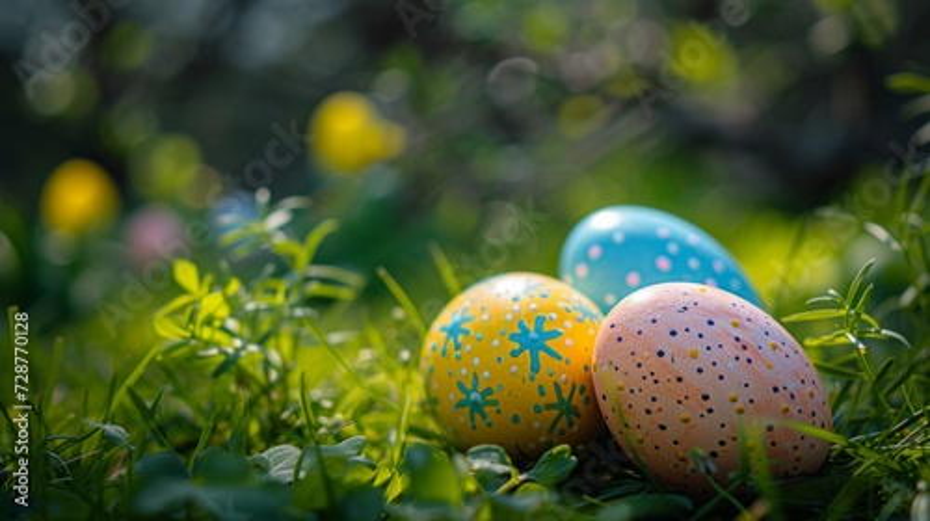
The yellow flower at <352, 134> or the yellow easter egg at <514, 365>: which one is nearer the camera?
yellow easter egg
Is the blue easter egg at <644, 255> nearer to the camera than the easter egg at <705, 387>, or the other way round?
easter egg
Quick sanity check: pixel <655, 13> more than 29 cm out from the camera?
Yes
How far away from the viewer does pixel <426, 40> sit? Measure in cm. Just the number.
71.8
